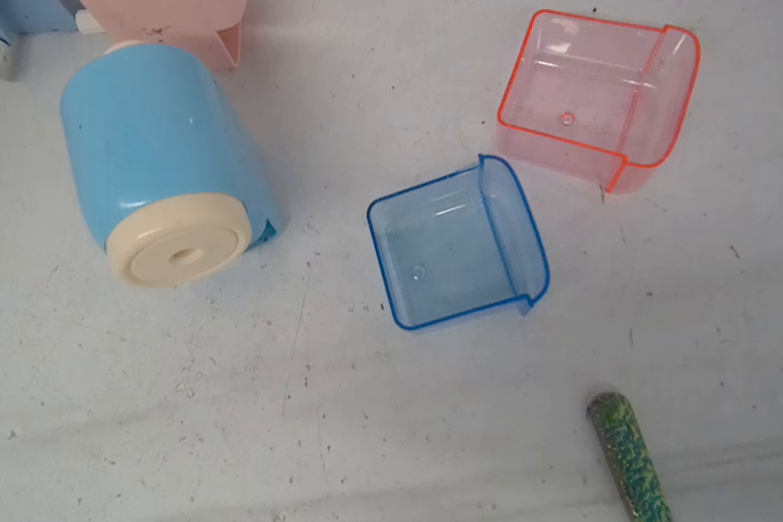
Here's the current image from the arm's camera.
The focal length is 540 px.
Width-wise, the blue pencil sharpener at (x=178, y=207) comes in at 2.4 in.
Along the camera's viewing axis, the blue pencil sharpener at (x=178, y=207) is 6.7 in out.
